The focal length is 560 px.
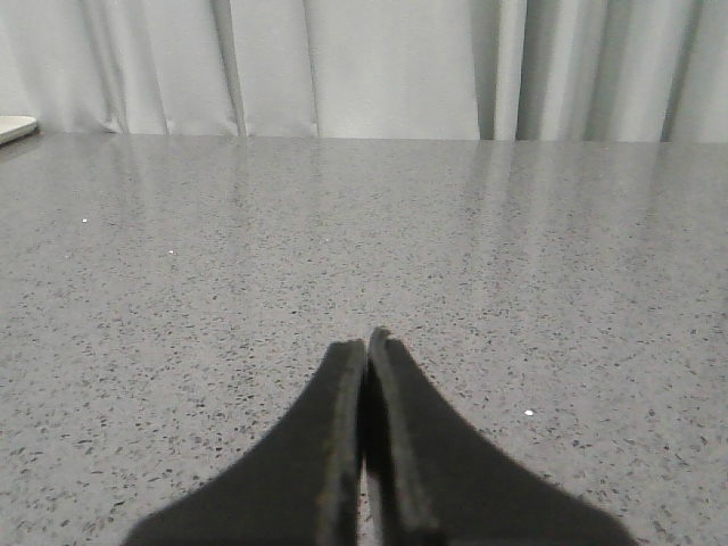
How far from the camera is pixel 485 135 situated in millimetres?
687

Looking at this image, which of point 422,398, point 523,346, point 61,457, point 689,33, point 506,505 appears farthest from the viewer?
point 689,33

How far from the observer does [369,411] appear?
107 mm

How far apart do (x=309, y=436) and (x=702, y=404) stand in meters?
0.220

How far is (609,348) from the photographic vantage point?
273mm

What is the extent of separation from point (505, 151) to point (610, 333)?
1.214ft

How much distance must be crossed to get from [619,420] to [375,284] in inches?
5.90

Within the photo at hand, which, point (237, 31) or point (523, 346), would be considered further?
point (237, 31)

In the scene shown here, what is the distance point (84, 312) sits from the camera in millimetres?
301

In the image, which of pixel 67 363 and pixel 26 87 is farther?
pixel 26 87

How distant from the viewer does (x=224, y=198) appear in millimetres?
473

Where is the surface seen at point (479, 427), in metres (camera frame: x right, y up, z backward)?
(0.045, -0.071, -0.222)

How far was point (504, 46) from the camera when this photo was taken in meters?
0.638

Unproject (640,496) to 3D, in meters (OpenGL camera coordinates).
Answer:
(0.094, -0.085, -0.192)

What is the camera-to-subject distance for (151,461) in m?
0.205

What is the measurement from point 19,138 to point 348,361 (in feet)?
2.256

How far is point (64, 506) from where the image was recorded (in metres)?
0.186

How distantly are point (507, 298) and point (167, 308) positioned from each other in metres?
0.188

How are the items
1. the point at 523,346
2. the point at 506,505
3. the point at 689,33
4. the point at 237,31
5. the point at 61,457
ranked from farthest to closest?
the point at 689,33 → the point at 237,31 → the point at 523,346 → the point at 61,457 → the point at 506,505

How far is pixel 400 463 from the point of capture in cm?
7.4

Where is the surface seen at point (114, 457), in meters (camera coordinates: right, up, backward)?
(-0.092, -0.077, -0.206)

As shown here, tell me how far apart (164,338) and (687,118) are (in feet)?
2.227

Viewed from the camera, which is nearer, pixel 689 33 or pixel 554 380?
pixel 554 380
